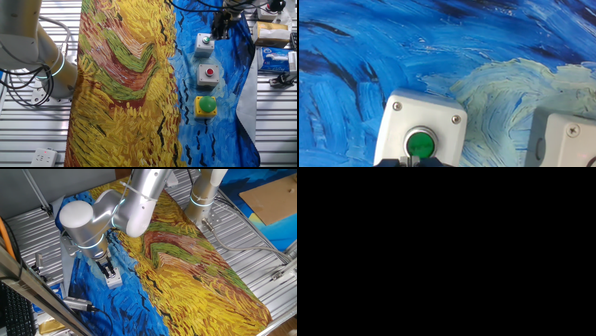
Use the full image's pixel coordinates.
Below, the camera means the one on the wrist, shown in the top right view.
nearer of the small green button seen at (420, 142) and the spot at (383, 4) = the small green button seen at (420, 142)
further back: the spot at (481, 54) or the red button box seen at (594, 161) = the spot at (481, 54)
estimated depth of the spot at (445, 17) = 36.1 cm
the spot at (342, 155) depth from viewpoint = 36.7 cm
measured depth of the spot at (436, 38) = 36.2 cm
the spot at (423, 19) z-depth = 35.9 cm
